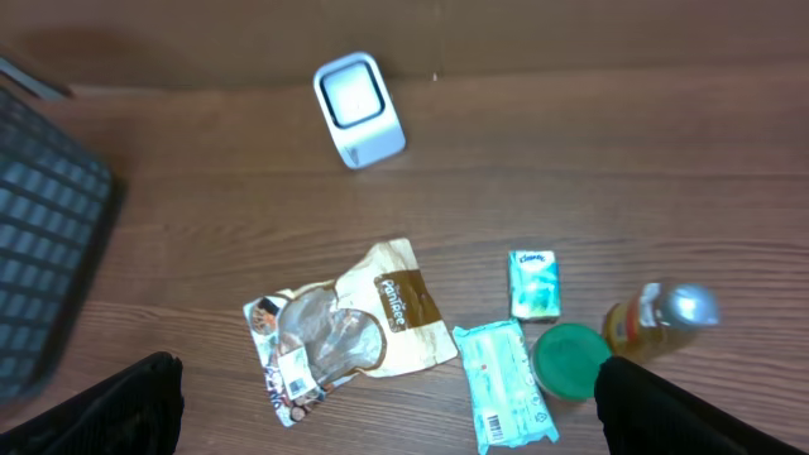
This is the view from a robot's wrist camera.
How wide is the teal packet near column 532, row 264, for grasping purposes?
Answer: Something like 51mm.
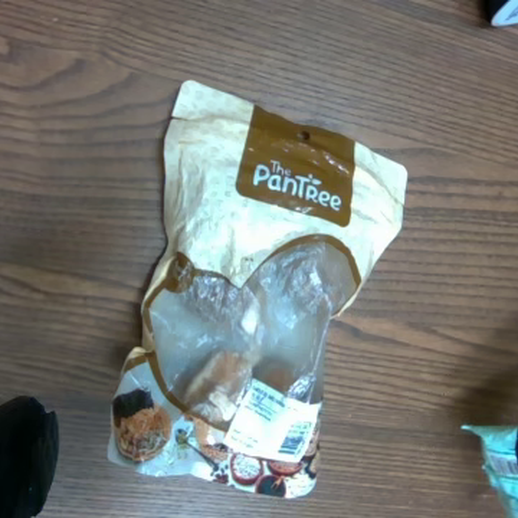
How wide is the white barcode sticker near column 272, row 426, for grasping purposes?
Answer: Something like 45mm.
